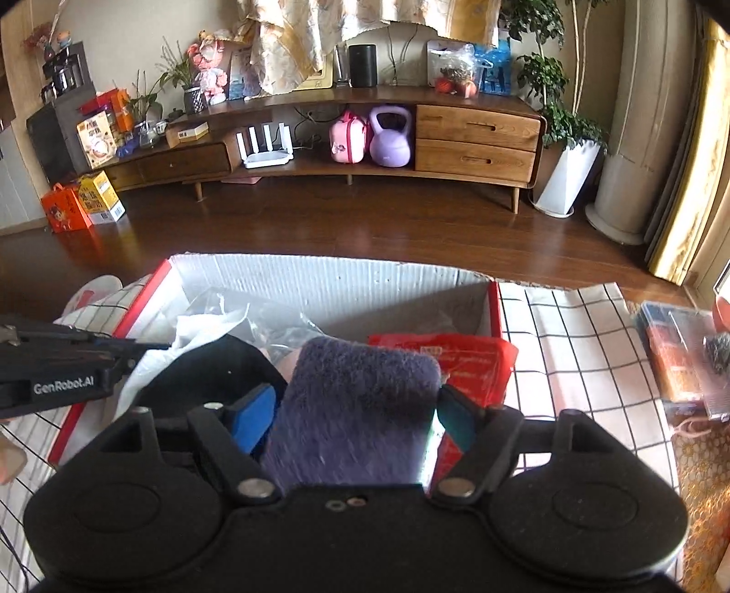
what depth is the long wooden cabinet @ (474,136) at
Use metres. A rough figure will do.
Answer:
Approximately 1.14 m.
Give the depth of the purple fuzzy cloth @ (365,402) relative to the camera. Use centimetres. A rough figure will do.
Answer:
About 13 cm from the camera.
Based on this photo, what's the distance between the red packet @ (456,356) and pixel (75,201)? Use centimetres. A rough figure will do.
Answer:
Around 231 cm, point to point.
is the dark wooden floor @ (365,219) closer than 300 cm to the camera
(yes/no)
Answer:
Yes
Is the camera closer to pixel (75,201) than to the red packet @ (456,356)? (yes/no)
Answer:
No
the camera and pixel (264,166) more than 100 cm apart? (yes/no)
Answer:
Yes
